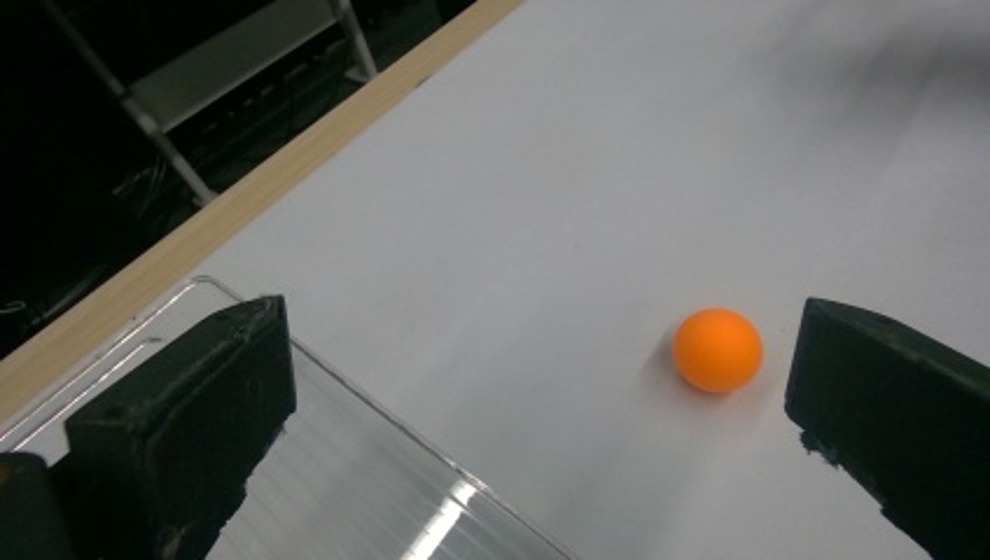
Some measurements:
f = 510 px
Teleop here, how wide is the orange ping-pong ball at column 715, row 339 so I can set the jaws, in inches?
Roughly 1.6 in.
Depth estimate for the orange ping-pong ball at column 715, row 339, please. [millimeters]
Roughly 233 mm.
